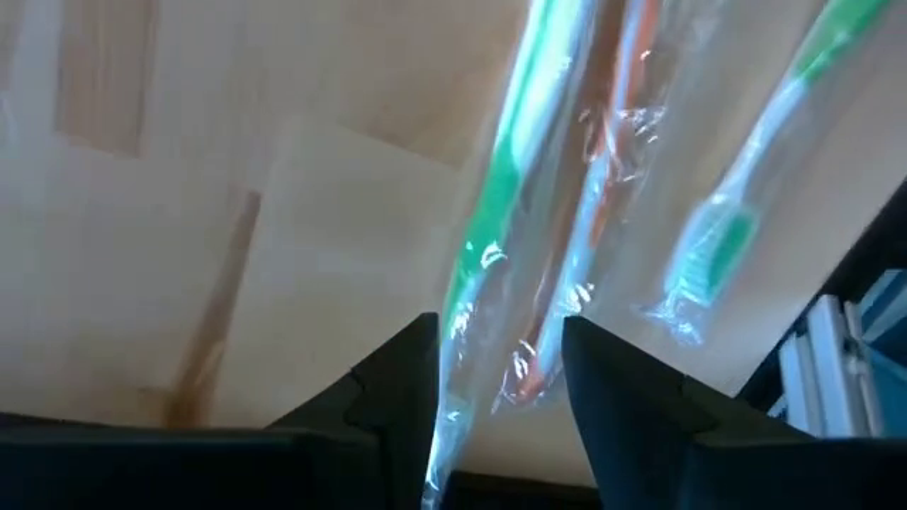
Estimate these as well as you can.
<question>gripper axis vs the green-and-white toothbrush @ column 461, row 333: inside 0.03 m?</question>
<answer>yes</answer>
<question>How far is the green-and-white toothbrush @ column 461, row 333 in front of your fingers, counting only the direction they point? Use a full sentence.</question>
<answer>The forward offset of the green-and-white toothbrush @ column 461, row 333 from the gripper's fingertips along the gripper's pointing direction is 23 mm.</answer>
